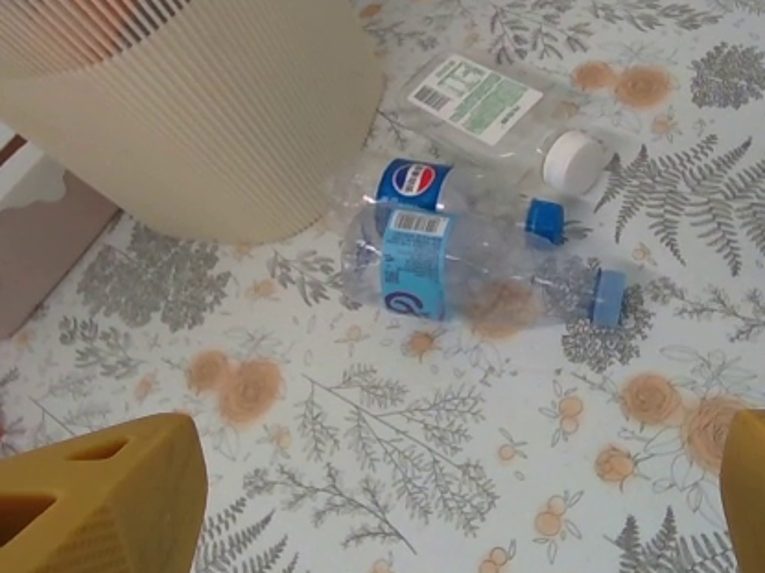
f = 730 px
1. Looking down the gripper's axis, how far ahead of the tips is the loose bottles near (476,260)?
Still 28.9 cm.
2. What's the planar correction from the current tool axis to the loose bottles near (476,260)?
You'd move 0.9 cm right and 15.4 cm down.
